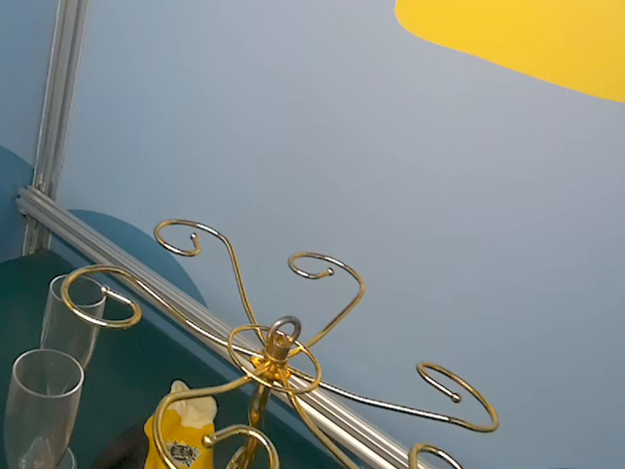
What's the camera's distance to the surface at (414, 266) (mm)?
About 717 mm from the camera.
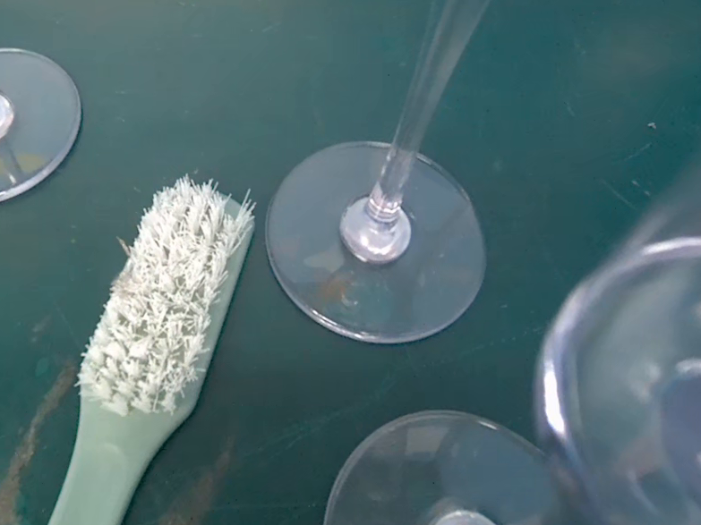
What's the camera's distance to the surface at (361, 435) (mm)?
About 177 mm from the camera.
